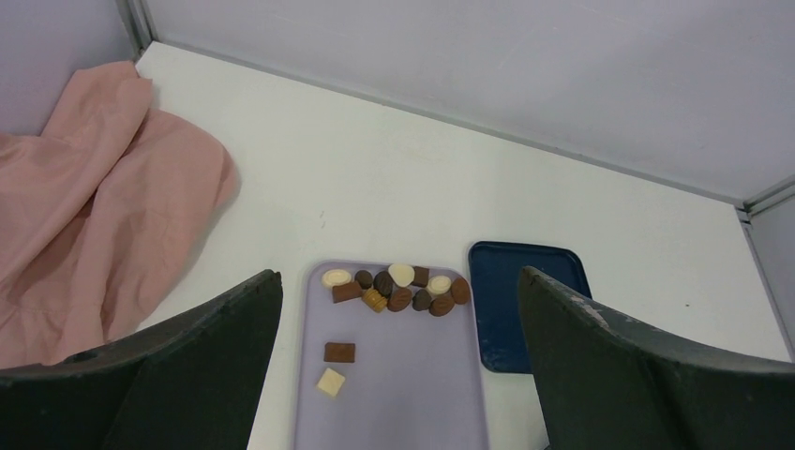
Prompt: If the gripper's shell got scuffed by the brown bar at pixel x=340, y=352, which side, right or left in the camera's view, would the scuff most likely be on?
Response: Left

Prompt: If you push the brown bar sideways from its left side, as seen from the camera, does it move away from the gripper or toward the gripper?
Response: Toward the gripper

